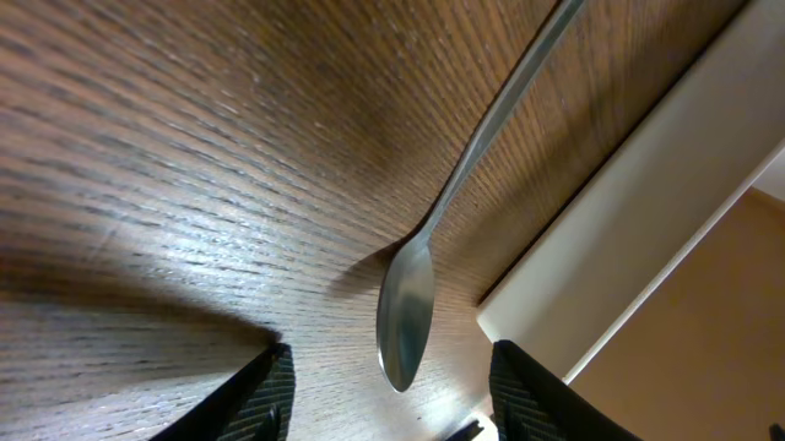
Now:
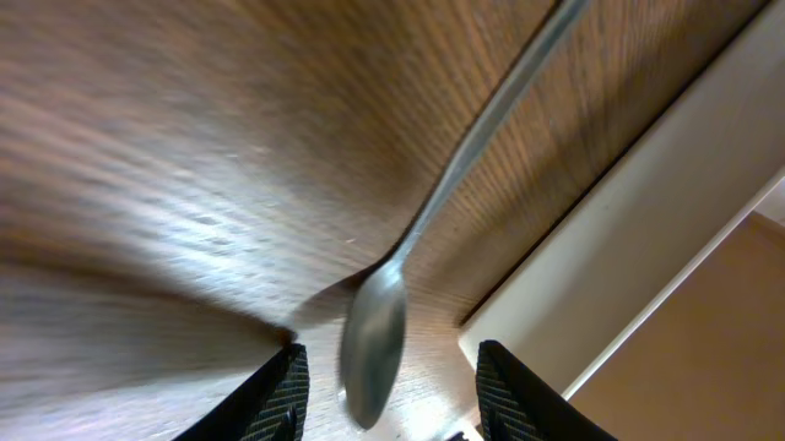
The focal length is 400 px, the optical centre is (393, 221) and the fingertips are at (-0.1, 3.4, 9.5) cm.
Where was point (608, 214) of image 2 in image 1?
[615, 195]
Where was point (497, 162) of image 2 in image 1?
[513, 139]
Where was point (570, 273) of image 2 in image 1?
[582, 250]
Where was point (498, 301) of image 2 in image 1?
[513, 281]
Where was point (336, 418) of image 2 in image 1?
[367, 394]
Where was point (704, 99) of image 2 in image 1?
[706, 78]
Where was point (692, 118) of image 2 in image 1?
[694, 96]
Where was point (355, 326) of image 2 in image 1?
[389, 294]
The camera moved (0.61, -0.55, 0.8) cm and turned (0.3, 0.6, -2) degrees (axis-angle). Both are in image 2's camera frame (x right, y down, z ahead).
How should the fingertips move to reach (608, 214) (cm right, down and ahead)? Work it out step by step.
In image 1: (615, 195)
Lens distortion: small
With the camera's turn undone = (615, 195) rotated by (-0.3, -0.6, 2) degrees = (610, 205)
Shift in y = 205 - 214 = -9 px, too small to triangulate
Depth by eye ≈ 16.3 cm
Right of the camera = (x - centre x) * depth / focal length = (608 - 393) * 16.3 / 400 = 8.8 cm
Down from the camera = (y - centre y) * depth / focal length = (214 - 221) * 16.3 / 400 = -0.3 cm
Offset = (right, down, depth) - fingertips = (8.8, -0.3, 16.3) - (-0.1, 3.4, 9.5) = (8.9, -3.7, 6.8) cm
Between the fingers? no
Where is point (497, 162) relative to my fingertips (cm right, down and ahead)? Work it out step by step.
In image 1: (513, 139)
Lens distortion: small
With the camera's turn undone = (513, 139) rotated by (-0.3, -0.6, 2) degrees = (511, 146)
Shift in y = 146 - 162 = -16 px
Pixels from centre = 146 - 221 = -75 px
Depth = (focal length * move down - pixels from centre * move ahead) / shift = (400 * (-0.55) - (-75) * 0.8) / (-16) = (-220 - (-60)) / (-16) = -160 / (-16) = 10.0 cm
Right of the camera = (x - centre x) * depth / focal length = (497 - 393) * 10.0 / 400 = 2.6 cm
Down from the camera = (y - centre y) * depth / focal length = (162 - 221) * 10.0 / 400 = -1.5 cm
Offset = (right, down, depth) - fingertips = (2.6, -1.5, 10.0) - (-0.1, 3.4, 9.5) = (2.7, -4.9, 0.5) cm
Between the fingers? no
